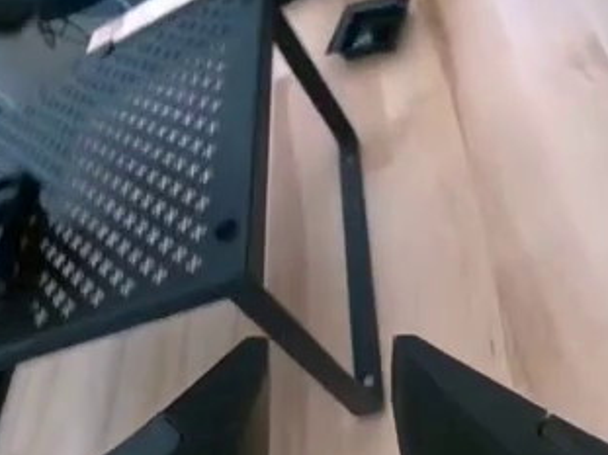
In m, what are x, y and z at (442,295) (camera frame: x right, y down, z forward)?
(0.074, 0.037, 0.343)

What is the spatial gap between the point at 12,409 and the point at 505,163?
0.387m

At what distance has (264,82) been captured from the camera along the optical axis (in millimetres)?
303

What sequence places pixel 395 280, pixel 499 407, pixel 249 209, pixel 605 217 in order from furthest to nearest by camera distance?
pixel 395 280, pixel 605 217, pixel 249 209, pixel 499 407

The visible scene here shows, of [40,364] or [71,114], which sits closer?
[71,114]

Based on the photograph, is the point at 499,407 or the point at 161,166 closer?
the point at 499,407

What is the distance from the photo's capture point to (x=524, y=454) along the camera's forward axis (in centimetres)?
6.5

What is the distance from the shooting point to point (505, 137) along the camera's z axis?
0.391m

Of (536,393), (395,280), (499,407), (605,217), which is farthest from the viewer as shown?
(395,280)

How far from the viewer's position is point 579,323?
299 millimetres

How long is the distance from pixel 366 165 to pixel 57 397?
27.5 cm

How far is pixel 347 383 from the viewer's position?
0.289 metres

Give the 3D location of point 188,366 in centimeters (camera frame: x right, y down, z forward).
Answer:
(-7.4, 8.9, 40.0)

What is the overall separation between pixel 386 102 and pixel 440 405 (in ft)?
1.325

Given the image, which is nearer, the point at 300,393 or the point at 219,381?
the point at 219,381

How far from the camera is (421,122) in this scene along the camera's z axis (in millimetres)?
436

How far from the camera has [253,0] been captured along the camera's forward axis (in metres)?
0.353

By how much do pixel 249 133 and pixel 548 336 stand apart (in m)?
0.169

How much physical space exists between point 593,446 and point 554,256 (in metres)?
0.276

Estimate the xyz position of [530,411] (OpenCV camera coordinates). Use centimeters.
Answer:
(2.7, 2.2, 7.6)

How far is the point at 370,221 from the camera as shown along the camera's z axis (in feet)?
1.317

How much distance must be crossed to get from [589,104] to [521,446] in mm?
353

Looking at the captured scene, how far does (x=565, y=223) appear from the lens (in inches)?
13.18
